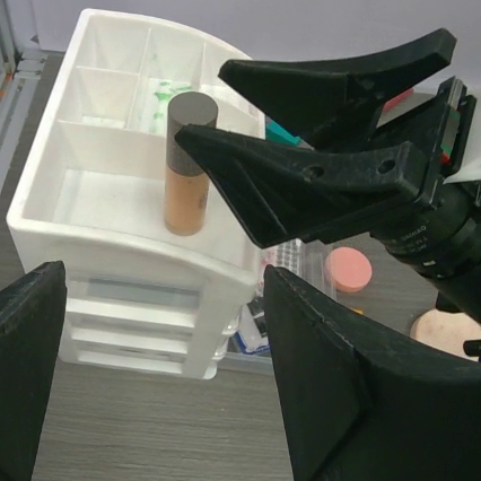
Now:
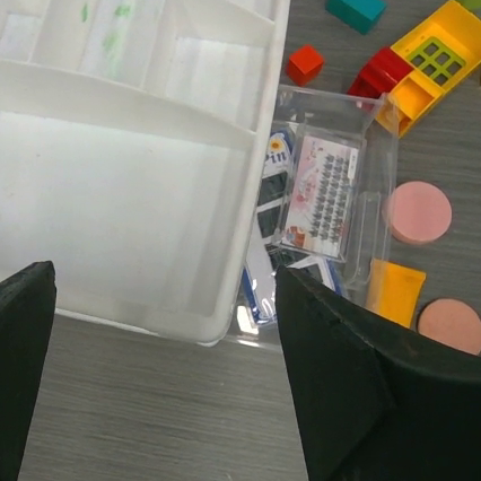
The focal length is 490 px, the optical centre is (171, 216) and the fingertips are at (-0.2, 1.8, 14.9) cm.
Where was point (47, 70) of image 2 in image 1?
[134, 133]
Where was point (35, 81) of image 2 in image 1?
[117, 146]
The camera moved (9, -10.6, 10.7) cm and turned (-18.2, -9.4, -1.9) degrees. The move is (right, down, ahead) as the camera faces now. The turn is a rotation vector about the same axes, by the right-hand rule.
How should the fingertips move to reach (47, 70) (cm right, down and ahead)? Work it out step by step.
Same point in image 1: (134, 133)
Lens distortion: small
Without the rotation = (134, 133) rotated by (18.2, 9.4, 1.9) degrees = (222, -43)
Shift in x = 222 - 47 = 175 px
Pixels from centre = 222 - 171 = 51 px
Depth = (focal length * move right - pixels from centre * move ahead) / shift = (490 * 9 - 51 * 10.7) / 175 = (4410 - 545.7) / 175 = 3864.3 / 175 = 22.1 cm
Right of the camera = (x - centre x) * depth / focal length = (47 - 171) * 22.1 / 490 = -5.6 cm
Down from the camera = (y - centre y) * depth / focal length = (70 - 216) * 22.1 / 490 = -6.6 cm
From the fingertips = (right, down, depth) - fingertips = (-5.6, -6.6, 22.1) - (-0.2, 1.8, 14.9) = (-5.4, -8.4, 7.2) cm
Would closing now pinch that exact spot? no
